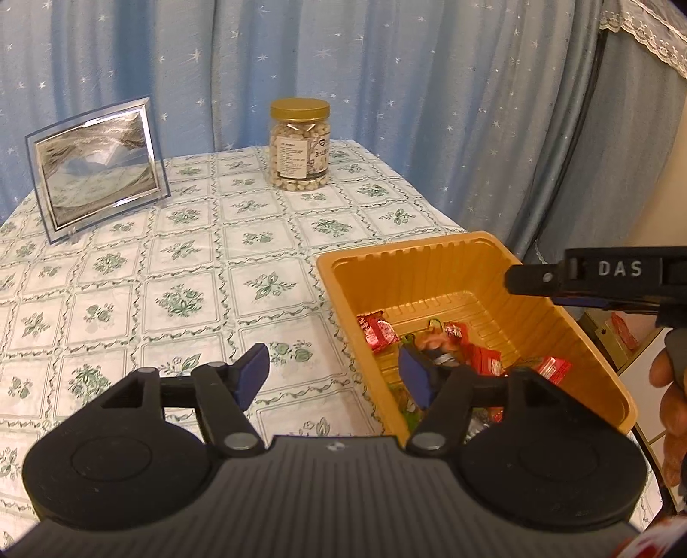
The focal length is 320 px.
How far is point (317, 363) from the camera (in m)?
0.278
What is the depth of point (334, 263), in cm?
28.8
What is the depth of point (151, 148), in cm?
41.6
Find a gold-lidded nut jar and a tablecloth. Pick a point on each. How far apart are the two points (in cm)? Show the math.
Gold-lidded nut jar: at (299, 146), depth ≈ 46.4 cm
Tablecloth: at (129, 275), depth ≈ 33.1 cm
Offset across the image ≈ 27.5 cm
Depth offset = 46.4 - 33.1 = 13.3 cm
Straight-line distance = sqrt(offset across the image^2 + depth offset^2) = sqrt(27.5^2 + 13.3^2) = 30.5 cm
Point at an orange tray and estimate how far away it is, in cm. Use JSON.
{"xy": [451, 266], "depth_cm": 33.9}
